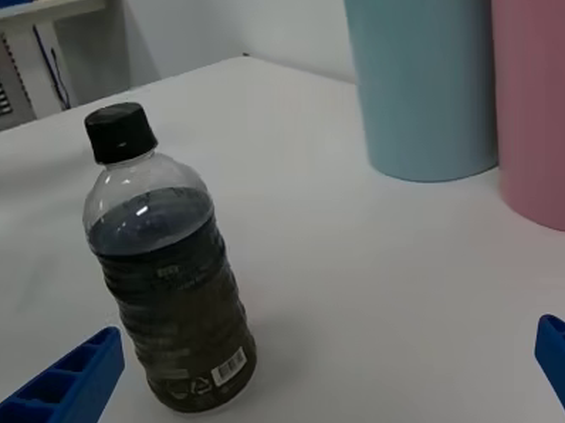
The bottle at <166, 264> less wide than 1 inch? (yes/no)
No
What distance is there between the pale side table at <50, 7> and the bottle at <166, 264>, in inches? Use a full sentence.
The real-world distance between the pale side table at <50, 7> and the bottle at <166, 264> is approximately 61.6 inches.
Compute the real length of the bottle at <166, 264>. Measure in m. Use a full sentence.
At full length, the bottle at <166, 264> measures close to 0.184 metres.
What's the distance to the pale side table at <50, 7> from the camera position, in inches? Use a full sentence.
From the lens, the pale side table at <50, 7> is about 62.1 inches away.
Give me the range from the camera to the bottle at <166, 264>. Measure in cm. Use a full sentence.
Relative to the camera, the bottle at <166, 264> sits at a depth of 28.5 centimetres.
